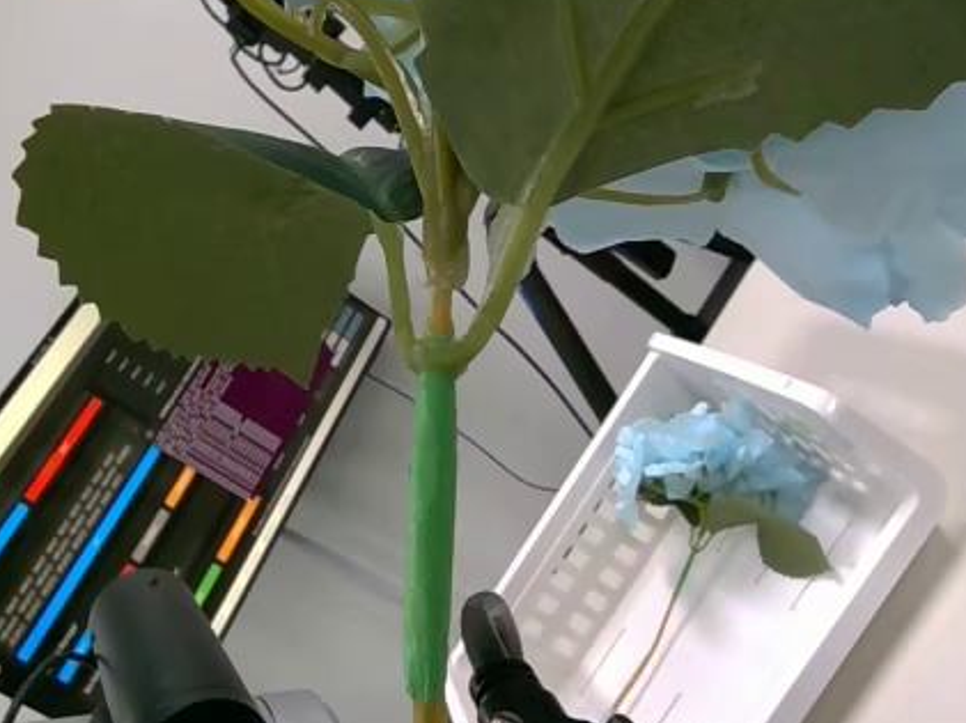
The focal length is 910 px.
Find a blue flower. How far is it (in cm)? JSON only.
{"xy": [735, 451], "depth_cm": 67.3}
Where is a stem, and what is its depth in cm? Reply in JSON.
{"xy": [700, 542], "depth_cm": 74.6}
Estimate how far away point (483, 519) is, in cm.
234.6
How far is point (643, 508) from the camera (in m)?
0.81
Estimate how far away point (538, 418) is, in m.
2.32
